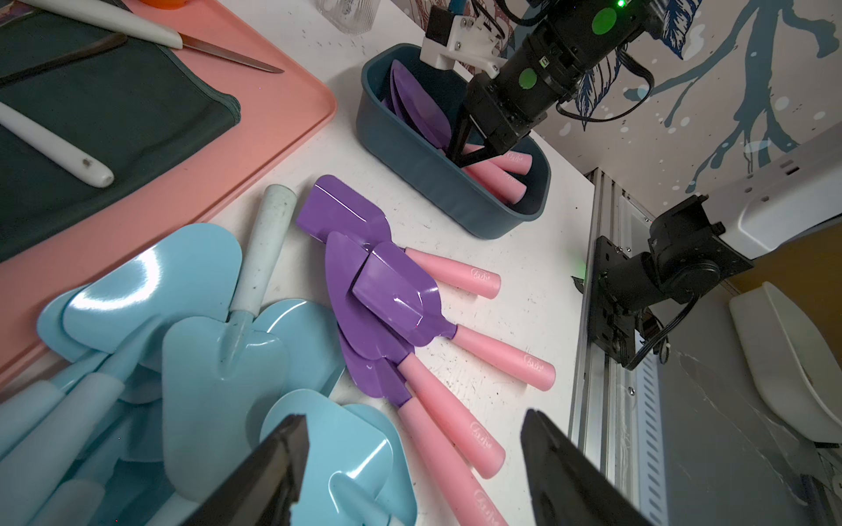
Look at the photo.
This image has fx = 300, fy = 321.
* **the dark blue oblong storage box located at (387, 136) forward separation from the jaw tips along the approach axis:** 267 millimetres.
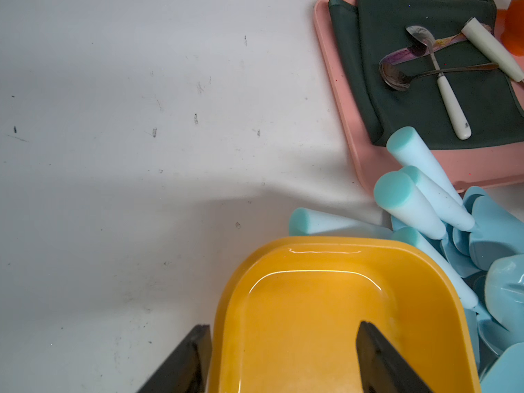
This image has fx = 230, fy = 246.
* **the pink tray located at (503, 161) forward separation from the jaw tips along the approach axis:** 222 millimetres.
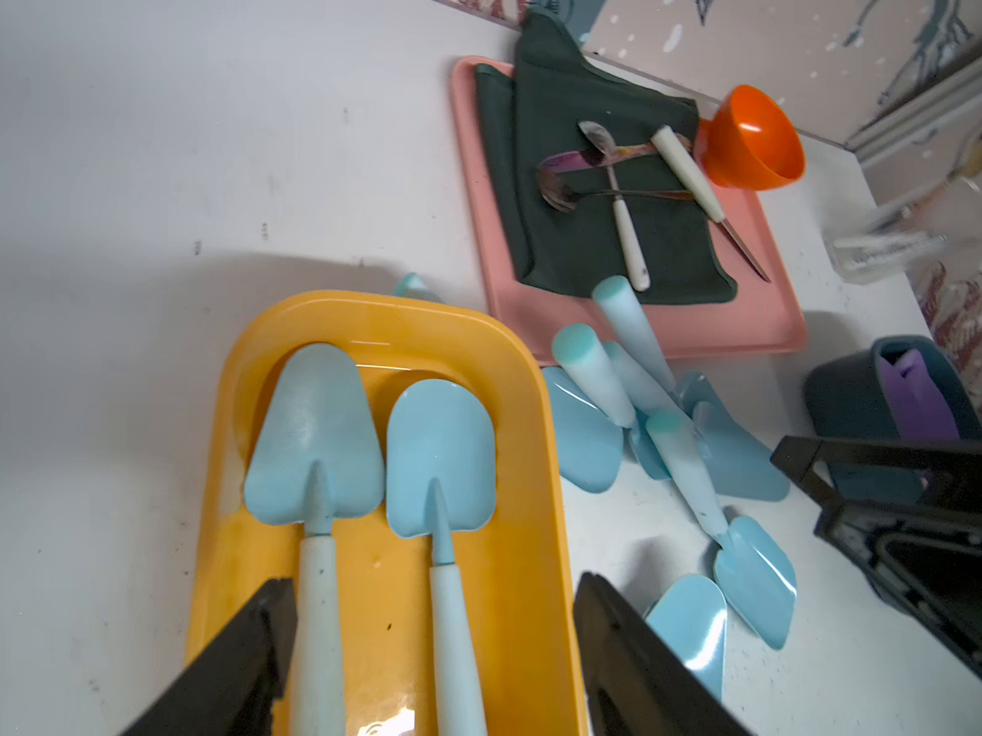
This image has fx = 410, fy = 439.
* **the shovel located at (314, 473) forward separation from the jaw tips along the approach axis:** 109 millimetres.
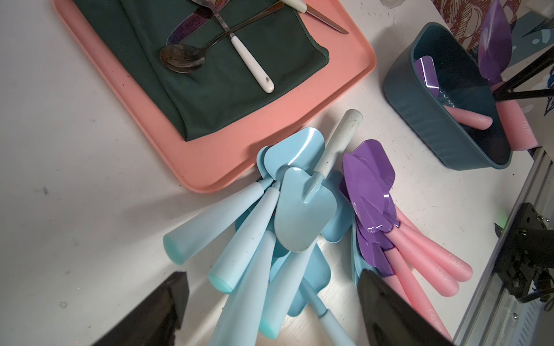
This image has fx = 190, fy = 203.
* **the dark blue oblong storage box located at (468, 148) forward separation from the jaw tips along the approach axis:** 219 millimetres.
